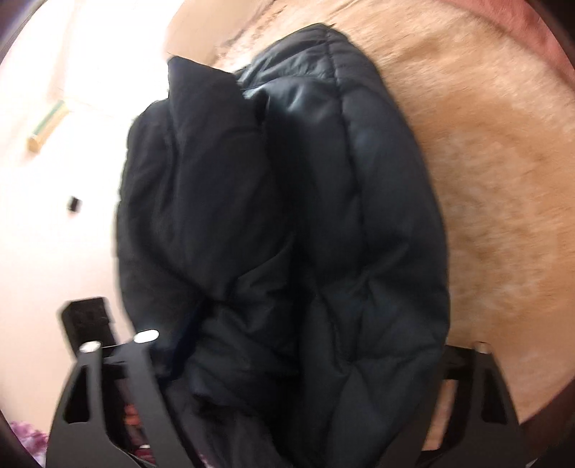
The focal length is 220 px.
What is the depth value of the spot at 456,322? Answer: about 2.6 in
Find out if the spot at 442,155 is farther than 2 in from the camera
Answer yes or no. Answer: yes
Could you check which is nearer to the camera, the spot at 404,95 or the spot at 446,197? Answer: the spot at 446,197
Compute the depth of the spot at 253,47 in camera coordinates. Answer: about 18.6 in
From the spot at 442,155, how far is the spot at 404,95? Answer: about 2.2 in
Measure the straight-line distance from the spot at 384,65 to the spot at 253,47. Answer: about 22.6 in
Which one is deeper in the image, the spot at 384,65 or the spot at 452,159? Answer: the spot at 384,65
